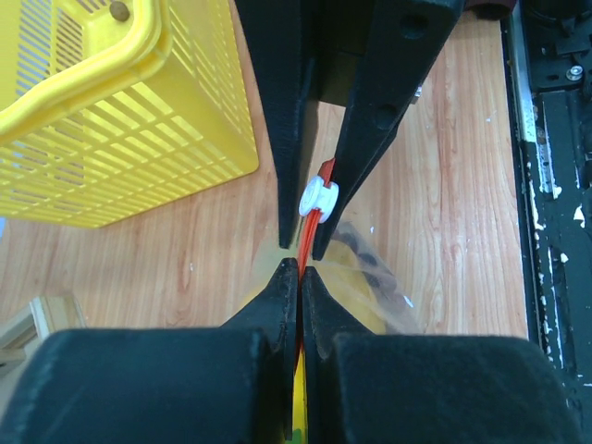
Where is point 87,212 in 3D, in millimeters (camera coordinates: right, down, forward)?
(-250, -15, 419)

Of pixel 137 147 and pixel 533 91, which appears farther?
pixel 533 91

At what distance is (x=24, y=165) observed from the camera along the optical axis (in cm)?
29.4

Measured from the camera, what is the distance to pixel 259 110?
0.463m

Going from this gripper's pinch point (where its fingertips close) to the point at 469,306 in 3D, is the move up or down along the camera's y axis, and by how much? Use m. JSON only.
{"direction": "down", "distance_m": 0.057}

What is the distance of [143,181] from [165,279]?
0.128 meters

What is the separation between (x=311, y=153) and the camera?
170 mm

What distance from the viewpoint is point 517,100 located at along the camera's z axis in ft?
1.204

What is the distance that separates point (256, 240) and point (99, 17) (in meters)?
0.494

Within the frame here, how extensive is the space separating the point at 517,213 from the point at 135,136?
351mm

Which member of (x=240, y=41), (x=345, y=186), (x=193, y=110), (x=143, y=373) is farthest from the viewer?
(x=240, y=41)

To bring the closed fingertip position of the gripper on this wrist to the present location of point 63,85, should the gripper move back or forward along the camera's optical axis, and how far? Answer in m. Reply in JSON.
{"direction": "forward", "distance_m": 0.065}

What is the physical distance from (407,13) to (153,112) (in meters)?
0.230

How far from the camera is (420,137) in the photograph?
38.8cm

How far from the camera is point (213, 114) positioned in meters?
0.309

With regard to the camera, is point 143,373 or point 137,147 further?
point 137,147

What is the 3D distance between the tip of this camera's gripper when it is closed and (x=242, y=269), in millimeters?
274

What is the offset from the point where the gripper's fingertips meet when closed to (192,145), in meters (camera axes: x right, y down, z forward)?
(-0.100, -0.092, 0.186)

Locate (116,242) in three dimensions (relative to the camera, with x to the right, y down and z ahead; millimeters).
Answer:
(-248, 23, 479)

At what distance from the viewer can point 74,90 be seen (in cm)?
21.8

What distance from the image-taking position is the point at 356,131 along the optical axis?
0.130m

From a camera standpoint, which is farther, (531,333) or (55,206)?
(55,206)

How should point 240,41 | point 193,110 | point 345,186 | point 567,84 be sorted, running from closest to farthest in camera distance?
point 345,186
point 193,110
point 567,84
point 240,41

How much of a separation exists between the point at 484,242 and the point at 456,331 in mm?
88

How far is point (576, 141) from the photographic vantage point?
1.114 feet

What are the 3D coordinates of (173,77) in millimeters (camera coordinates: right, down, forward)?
(-89, -102, 248)

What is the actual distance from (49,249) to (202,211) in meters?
0.253
